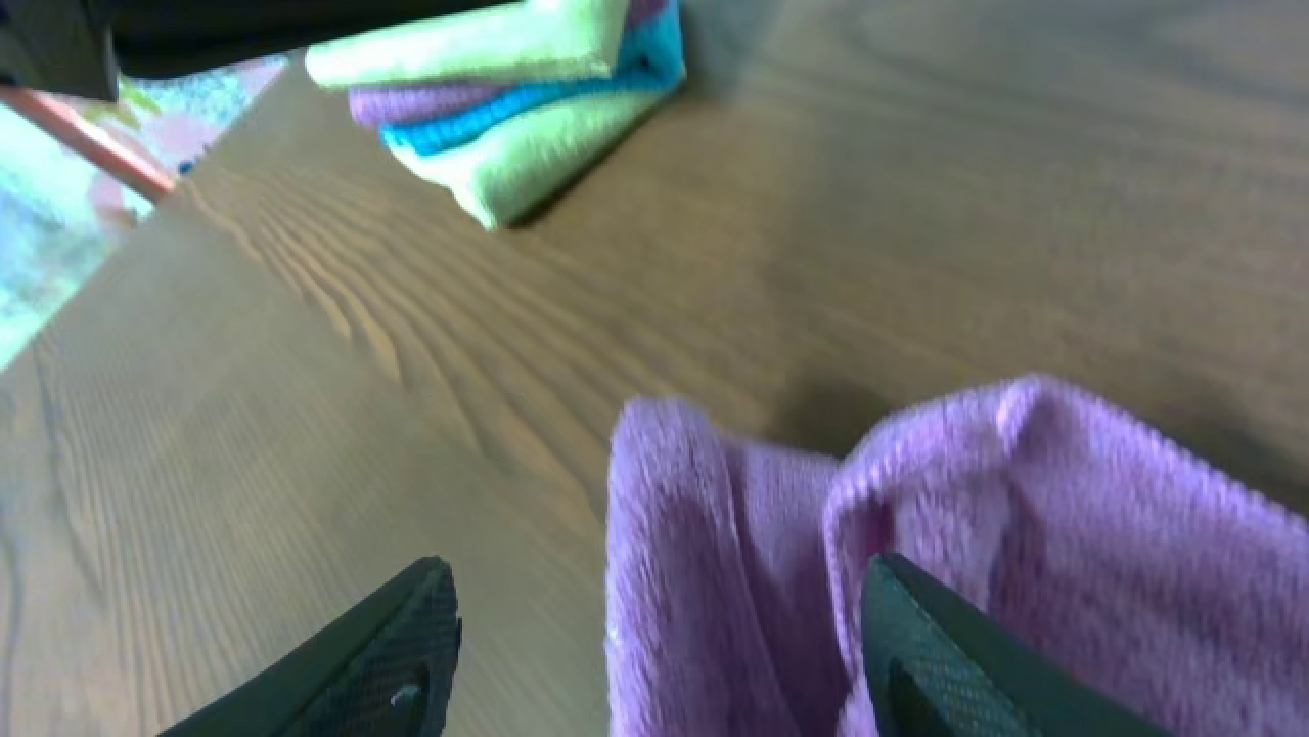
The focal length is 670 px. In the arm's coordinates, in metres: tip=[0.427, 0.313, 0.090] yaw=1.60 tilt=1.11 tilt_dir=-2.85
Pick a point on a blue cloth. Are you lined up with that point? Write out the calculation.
Blue cloth: at (651, 70)
Spot straight below the gripper: (756, 667)
Error right in the image ≈ -0.036 m
Error up in the image ≈ 0.268 m
Image right, in the arm's axes = (cos(yaw), sin(yaw)) = (cos(1.60), sin(1.60)) = (-0.029, 1.000)
Image up, in the arm's axes = (-sin(yaw), cos(yaw)) = (-1.000, -0.029)
Move = error right * image right + error up * image up = -0.036 * (-0.029, 1.000) + 0.268 * (-1.000, -0.029) = (-0.267, -0.044) m
New position = tip + move = (0.427, 0.313) + (-0.267, -0.044) = (0.160, 0.269) m
Distance to move = sqrt((-0.267)^2 + (-0.044)^2) = 0.271 m
Lined up (within 0.02 m)? 0.271 >= 0.02, so no
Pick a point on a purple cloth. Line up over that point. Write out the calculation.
Purple cloth: at (1119, 553)
Spot straight below the gripper: (756, 667)
Error right in the image ≈ 0.066 m
Error up in the image ≈ 0.015 m
Image right, in the arm's axes = (cos(yaw), sin(yaw)) = (cos(1.60), sin(1.60)) = (-0.029, 1.000)
Image up, in the arm's axes = (-sin(yaw), cos(yaw)) = (-1.000, -0.029)
Move = error right * image right + error up * image up = 0.066 * (-0.029, 1.000) + 0.015 * (-1.000, -0.029) = (-0.017, 0.066) m
New position = tip + move = (0.427, 0.313) + (-0.017, 0.066) = (0.410, 0.379) m
Distance to move = sqrt((-0.017)^2 + 0.066^2) = 0.068 m
Lined up to begin with (within 0.02 m)? 0.068 >= 0.02, so no
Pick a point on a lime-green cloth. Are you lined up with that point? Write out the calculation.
Lime-green cloth: at (538, 39)
Spot straight below the gripper: (756, 667)
Error right in the image ≈ -0.058 m
Error up in the image ≈ 0.229 m
Image right, in the arm's axes = (cos(yaw), sin(yaw)) = (cos(1.60), sin(1.60)) = (-0.029, 1.000)
Image up, in the arm's axes = (-sin(yaw), cos(yaw)) = (-1.000, -0.029)
Move = error right * image right + error up * image up = -0.058 * (-0.029, 1.000) + 0.229 * (-1.000, -0.029) = (-0.227, -0.065) m
New position = tip + move = (0.427, 0.313) + (-0.227, -0.065) = (0.200, 0.248) m
Distance to move = sqrt((-0.227)^2 + (-0.065)^2) = 0.236 m
Lined up (within 0.02 m)? 0.236 >= 0.02, so no
